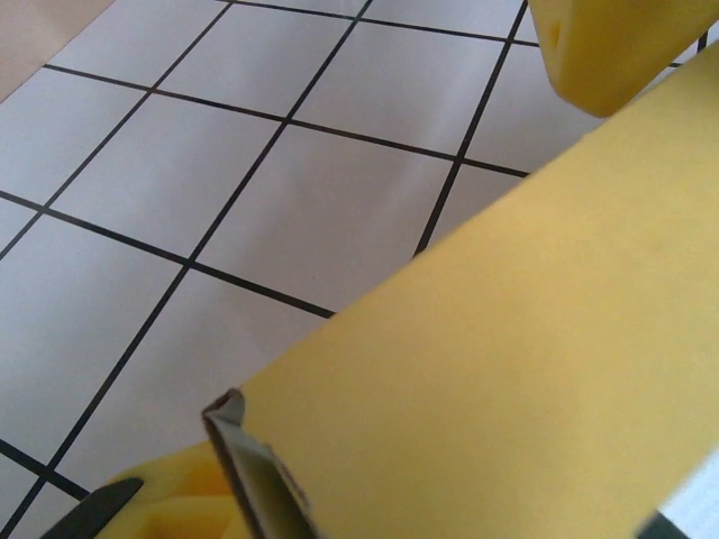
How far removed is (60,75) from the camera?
0.987 ft

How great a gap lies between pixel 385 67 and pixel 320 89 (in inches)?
1.63

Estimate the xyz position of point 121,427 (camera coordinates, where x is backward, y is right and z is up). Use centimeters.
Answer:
(-17.5, -9.4, -6.2)

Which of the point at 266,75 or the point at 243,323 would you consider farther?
the point at 266,75

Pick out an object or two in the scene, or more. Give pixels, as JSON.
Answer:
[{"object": "yellow card", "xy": [506, 338]}]

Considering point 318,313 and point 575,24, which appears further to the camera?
point 318,313

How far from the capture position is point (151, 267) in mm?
212

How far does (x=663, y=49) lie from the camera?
0.092m

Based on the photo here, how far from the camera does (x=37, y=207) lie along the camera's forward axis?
24.2 cm

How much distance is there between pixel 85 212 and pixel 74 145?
0.058 meters

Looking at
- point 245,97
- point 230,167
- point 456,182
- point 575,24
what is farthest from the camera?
point 245,97

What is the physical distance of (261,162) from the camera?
0.239 meters

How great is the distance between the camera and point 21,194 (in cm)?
24.7

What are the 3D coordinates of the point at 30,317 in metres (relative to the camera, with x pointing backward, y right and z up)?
(-0.206, -0.153, -0.021)

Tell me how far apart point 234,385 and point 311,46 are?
0.716ft

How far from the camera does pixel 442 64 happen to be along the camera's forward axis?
26.0cm

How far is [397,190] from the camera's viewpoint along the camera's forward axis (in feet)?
0.714

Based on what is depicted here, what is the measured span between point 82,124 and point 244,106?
0.104 meters
